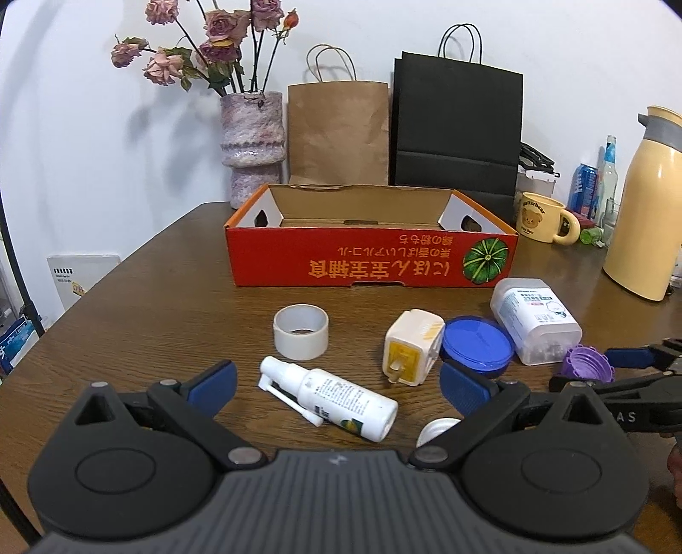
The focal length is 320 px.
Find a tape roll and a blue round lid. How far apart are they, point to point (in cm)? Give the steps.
Tape roll: at (294, 345), depth ≈ 24.1 cm
Blue round lid: at (474, 341), depth ≈ 24.5 cm
Offset in the image plane ≈ 14.7 cm
Depth offset = 24.5 − 24.1 = 0.4 cm
Total distance = √(offset in the image plane² + depth offset²) = √(14.7² + 0.4²) = 14.7 cm
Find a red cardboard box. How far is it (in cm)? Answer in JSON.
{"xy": [292, 235], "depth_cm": 31.7}
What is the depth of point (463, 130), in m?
0.52
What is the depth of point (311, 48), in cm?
51.8
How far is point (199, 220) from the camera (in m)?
0.57
